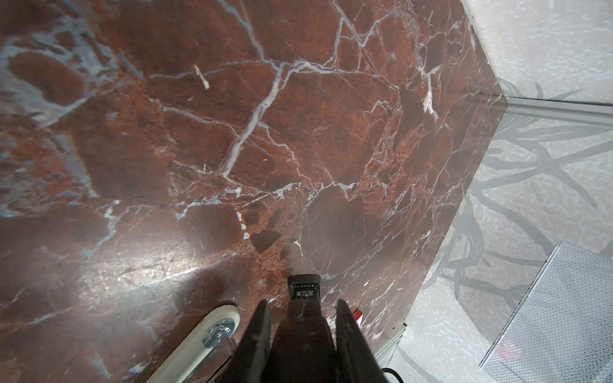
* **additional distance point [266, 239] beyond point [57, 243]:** 8.8 cm.
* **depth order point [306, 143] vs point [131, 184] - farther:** Point [306, 143].
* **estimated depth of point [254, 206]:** 17.5 cm.
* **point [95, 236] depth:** 11.7 cm.
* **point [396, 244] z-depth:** 41.3 cm.
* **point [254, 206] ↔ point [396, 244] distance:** 33.2 cm.
